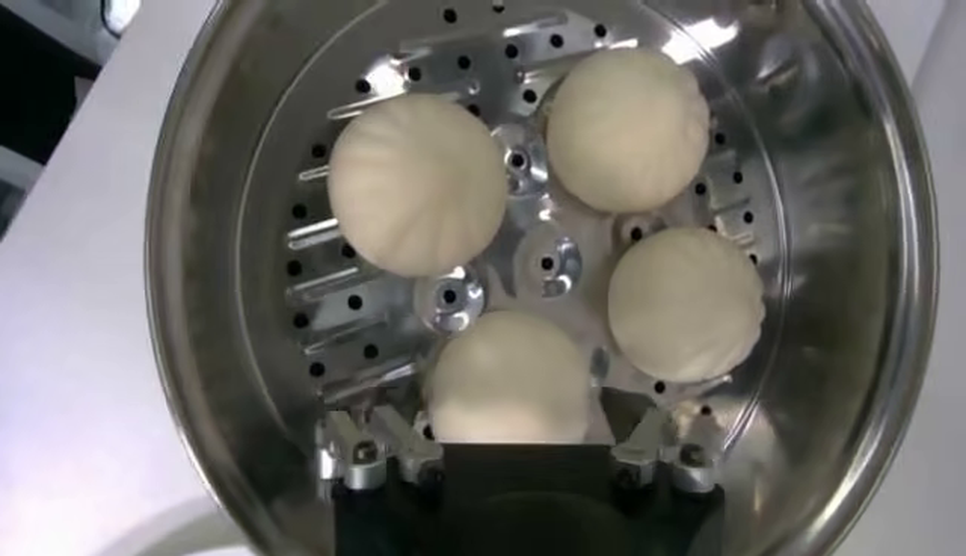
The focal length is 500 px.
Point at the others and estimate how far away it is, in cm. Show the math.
Position in the image: (417, 182)
Opposite edges: (384, 101), (450, 268)
Size in pixels = sqrt((450 - 384)^2 + (268 - 101)^2) = 180 px
True size: about 6.9 cm
Depth = focal length * true size / size in pixels = 500 * 6.9 / 180 = 19.2 cm
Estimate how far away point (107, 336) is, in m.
0.332
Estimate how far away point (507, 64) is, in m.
0.239
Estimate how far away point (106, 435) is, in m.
0.332
